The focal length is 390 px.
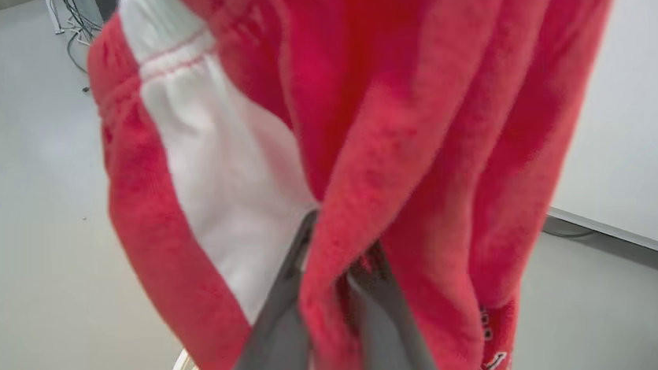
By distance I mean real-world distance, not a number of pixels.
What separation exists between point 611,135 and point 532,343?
0.34 meters

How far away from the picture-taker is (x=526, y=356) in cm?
56.2

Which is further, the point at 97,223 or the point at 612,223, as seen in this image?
the point at 97,223

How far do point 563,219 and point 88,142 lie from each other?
115.9cm

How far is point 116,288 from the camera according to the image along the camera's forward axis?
2.280 ft

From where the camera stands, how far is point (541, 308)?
0.62 m

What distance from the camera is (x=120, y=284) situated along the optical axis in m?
0.70

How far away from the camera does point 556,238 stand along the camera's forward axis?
734 mm

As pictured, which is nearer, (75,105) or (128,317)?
(128,317)

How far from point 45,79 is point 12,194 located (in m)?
0.64

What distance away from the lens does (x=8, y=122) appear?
115.4cm

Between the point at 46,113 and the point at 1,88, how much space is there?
33.5cm

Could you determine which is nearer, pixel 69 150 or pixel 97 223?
pixel 97 223

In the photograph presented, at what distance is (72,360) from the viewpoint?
1.950 ft

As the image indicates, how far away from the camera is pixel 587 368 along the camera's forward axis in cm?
54.3

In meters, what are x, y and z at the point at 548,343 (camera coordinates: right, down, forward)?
(0.343, 0.248, 0.575)

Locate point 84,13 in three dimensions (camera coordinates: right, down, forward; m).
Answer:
(-1.011, -0.708, 1.608)
